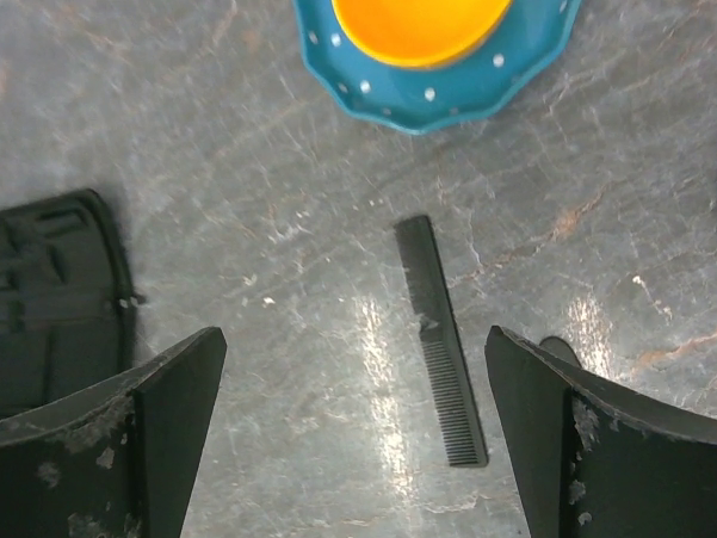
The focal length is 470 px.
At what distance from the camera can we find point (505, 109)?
314 millimetres

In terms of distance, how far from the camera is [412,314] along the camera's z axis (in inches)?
13.49

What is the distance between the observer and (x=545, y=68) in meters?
0.304

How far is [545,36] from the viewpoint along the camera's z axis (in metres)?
0.290

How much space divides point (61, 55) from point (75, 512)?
51.4 cm

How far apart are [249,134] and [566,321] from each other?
0.916 feet

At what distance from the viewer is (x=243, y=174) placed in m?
0.387

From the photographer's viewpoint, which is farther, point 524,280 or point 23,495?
point 524,280

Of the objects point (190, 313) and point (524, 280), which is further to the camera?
point (190, 313)

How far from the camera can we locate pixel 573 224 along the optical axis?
11.92 inches

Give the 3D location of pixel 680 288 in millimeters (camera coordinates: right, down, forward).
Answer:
(198, 12, 283)

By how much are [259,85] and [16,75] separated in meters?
0.290

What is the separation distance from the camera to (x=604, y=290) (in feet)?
0.978

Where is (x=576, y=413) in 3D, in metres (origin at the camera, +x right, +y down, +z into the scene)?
(0.042, 0.028, 0.089)

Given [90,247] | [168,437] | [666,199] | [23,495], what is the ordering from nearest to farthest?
[23,495] < [168,437] < [666,199] < [90,247]

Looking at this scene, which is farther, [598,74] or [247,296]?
[247,296]

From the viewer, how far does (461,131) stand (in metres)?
0.325

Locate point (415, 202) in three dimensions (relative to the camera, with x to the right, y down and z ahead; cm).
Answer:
(4.1, -4.8, 33.8)

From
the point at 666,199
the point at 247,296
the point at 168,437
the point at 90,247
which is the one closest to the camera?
the point at 168,437

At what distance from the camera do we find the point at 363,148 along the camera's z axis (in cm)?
35.0

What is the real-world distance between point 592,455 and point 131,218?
1.429ft

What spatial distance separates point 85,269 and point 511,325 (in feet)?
1.248

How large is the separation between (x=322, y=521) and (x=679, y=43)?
16.50 inches
